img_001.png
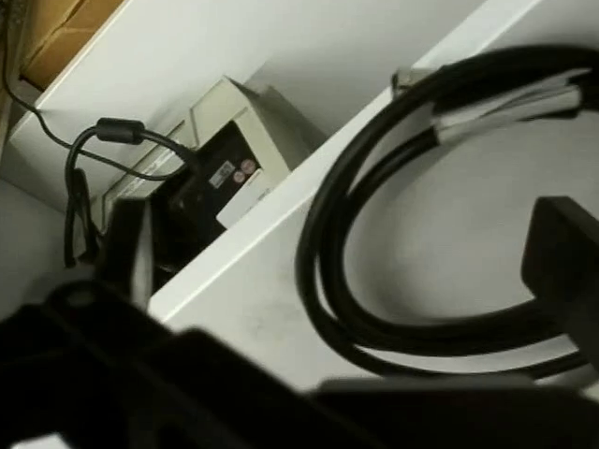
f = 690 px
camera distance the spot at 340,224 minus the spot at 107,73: -13.2 in.
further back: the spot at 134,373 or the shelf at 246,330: The shelf at 246,330.
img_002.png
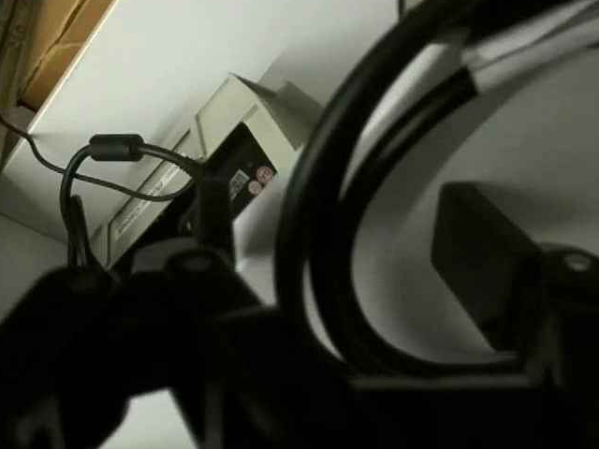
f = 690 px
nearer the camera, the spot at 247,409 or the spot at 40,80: The spot at 247,409.
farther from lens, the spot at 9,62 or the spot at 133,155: The spot at 9,62.
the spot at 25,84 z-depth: 23.3 in.
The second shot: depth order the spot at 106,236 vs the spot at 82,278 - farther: The spot at 106,236.
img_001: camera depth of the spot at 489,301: 10.0 in.
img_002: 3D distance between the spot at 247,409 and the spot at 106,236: 17.9 in.
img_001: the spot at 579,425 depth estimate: 3.6 in.
